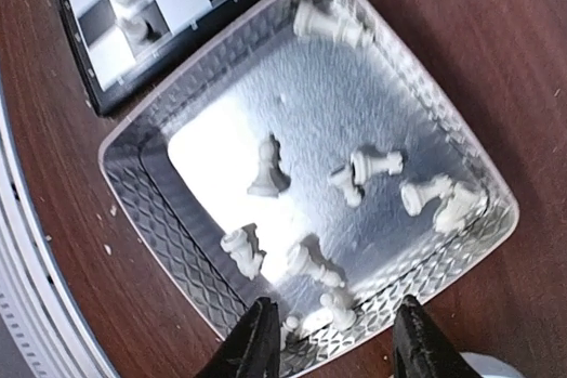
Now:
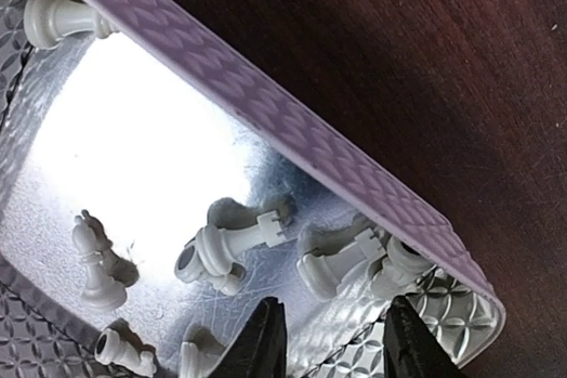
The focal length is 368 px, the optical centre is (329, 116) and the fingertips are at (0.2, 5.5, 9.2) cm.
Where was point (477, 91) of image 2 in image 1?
[510, 117]
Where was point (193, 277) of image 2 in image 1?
[339, 182]
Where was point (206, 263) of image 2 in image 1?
[357, 169]
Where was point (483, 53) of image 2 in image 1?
[516, 98]
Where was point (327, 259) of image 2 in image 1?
[420, 189]
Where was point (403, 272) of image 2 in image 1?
[460, 205]
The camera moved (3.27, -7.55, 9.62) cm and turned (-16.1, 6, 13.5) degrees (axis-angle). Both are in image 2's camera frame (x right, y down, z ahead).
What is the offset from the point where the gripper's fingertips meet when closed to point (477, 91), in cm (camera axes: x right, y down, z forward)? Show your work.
Match in image 1: (510, 117)
Lens distortion: large, but it mostly cancels out here
Without the rotation = (510, 117) rotated by (16.1, -6, -13.5) degrees = (456, -25)
Disparity in y = -25 - 91 = -116 px
Pixels from centre = -25 - 116 = -141 px
Depth = (focal length * move down - pixels from centre * move ahead) / disparity = (368 * (-7.55) - (-141) * 9.62) / (-116) = (-2778.4 - (-1356.42)) / (-116) = -1421.98 / (-116) = 12.3 cm
Right of the camera: about 5.2 cm
Down from the camera: about -0.9 cm
Offset = (right, down, depth) - fingertips = (5.2, -0.9, 12.3) - (0.2, 5.5, 9.2) = (5.0, -6.4, 3.1) cm
Between the fingers? no
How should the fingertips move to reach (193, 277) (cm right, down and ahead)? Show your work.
Match in image 1: (339, 182)
Lens distortion: too large to triangulate
Depth by eye: about 10.8 cm
Right of the camera: about -4.5 cm
Down from the camera: about 5.3 cm
Offset = (right, down, depth) - fingertips = (-4.5, 5.3, 10.8) - (0.2, 5.5, 9.2) = (-4.7, -0.2, 1.6) cm
Between the fingers? maybe
